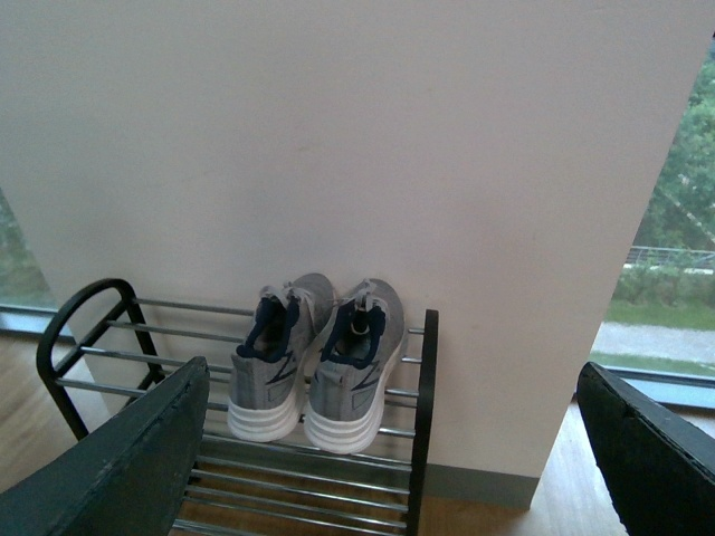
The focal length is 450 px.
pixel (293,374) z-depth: 49cm
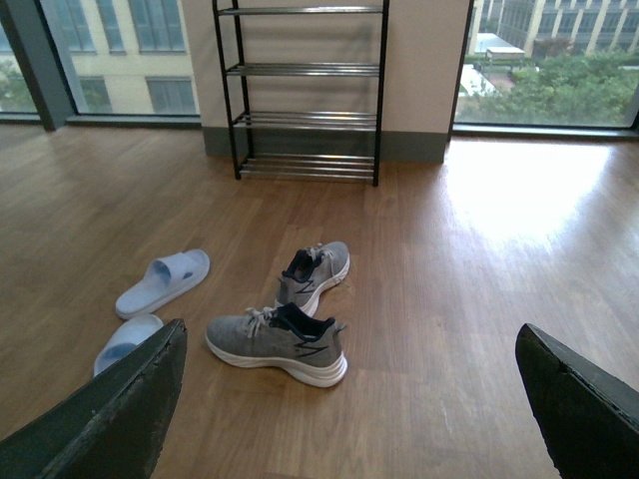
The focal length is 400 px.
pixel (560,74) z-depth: 175cm
